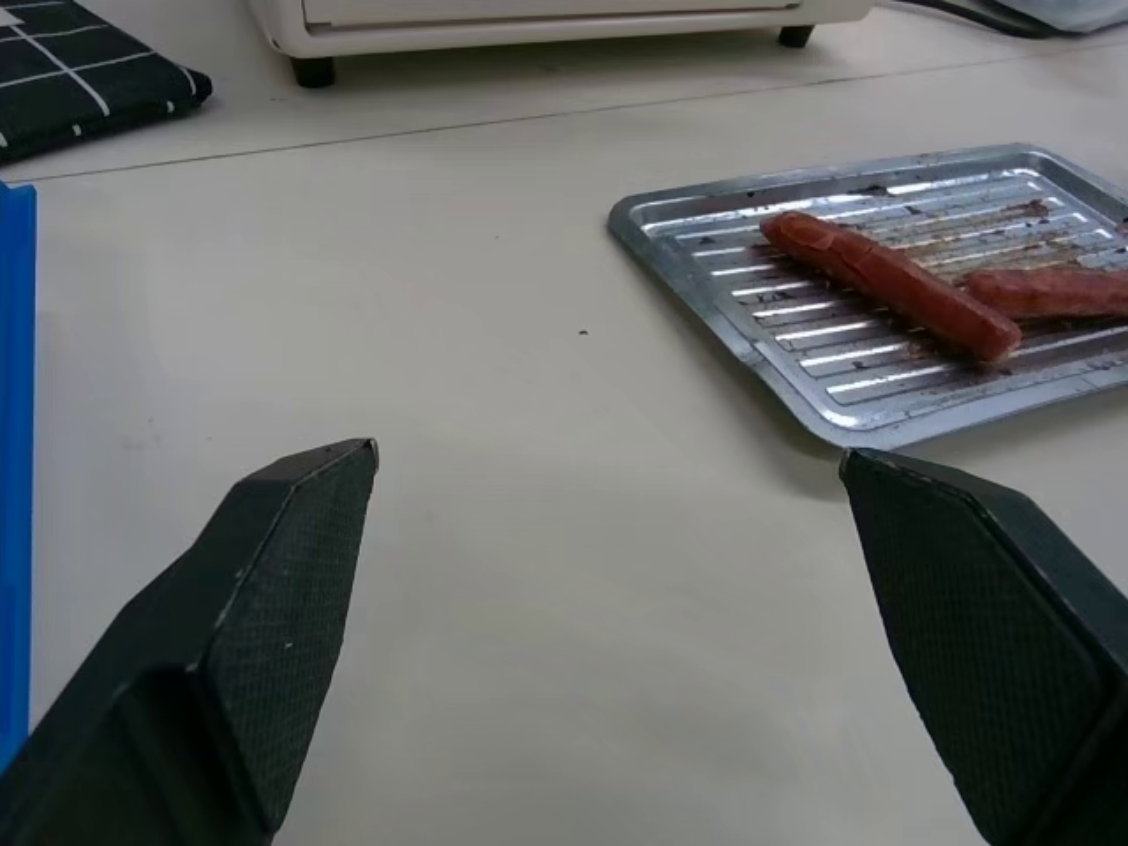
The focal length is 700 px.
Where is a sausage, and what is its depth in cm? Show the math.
Position in the image: (864, 265)
Opposite edges: (776, 217), (1014, 347)
Size in the image = √((1014 − 776)² + (347 − 217)²) = 271 px
Physical size ≈ 8.8 cm
Depth = focal length × physical size / size in the image = 700 × 8.8 / 271 = 22.7 cm
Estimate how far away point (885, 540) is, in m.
0.088
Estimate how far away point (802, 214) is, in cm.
24.9
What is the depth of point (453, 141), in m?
0.283
